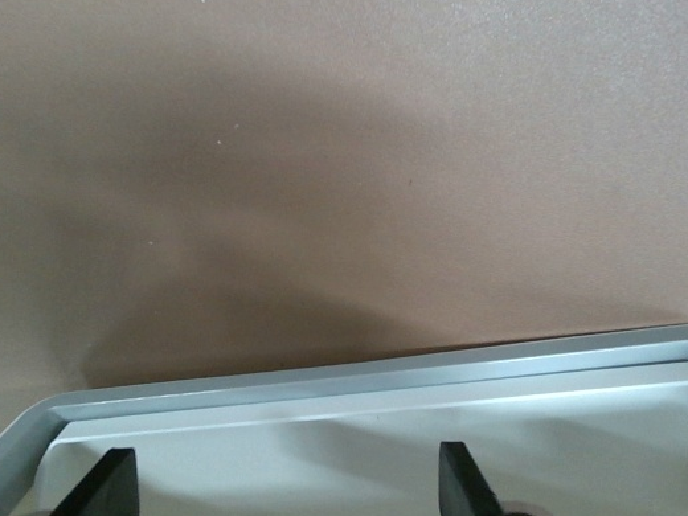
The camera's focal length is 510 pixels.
How far into the scene is the point at 425,511, counting from the camera in centimeters? Answer in a sentence.
Looking through the camera, the point at 425,511 is about 20.2 centimetres away.
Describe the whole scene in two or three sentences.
A plain brown surface with soft shadows and a few tiny pale specks fills most of the view. Along the bottom is a pale, flat panel or tray-like object with a raised grey rim and a rounded corner at the left. Two dark gripper fingers poke in from the bottom edge.
What depth does the camera see the point at pixel 360,383 at in centimeters? Answer in a sentence.
The point at pixel 360,383 is at a depth of 19.8 centimetres.
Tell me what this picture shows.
It shows two dark gripper fingers over a pale object with a grey rim, next to a mostly bare brown surface.
When you look at this picture and think about how far things are from the camera, which would you say is nearer, the point at 129,410 or the point at 237,113? Answer in a sentence.
Of the point at 129,410 and the point at 237,113, the camera is closer to the point at 237,113.
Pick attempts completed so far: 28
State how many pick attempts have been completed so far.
28 pick attempts
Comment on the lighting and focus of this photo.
The light is soft and uneven, with blurry shadows, and the image looks slightly soft and grainy.
